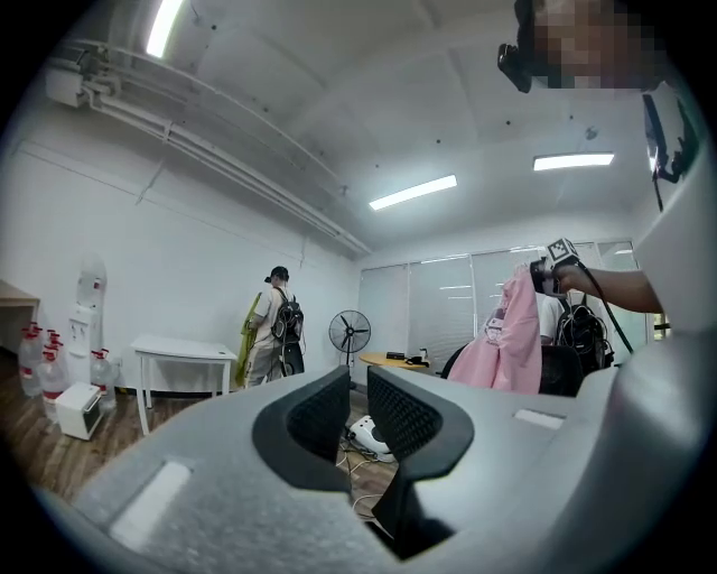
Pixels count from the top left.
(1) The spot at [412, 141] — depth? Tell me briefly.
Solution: Close to 2.09 meters.
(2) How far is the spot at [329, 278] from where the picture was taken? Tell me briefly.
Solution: Estimated at 3.44 meters.
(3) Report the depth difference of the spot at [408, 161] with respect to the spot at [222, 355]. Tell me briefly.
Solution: By about 1.22 meters.
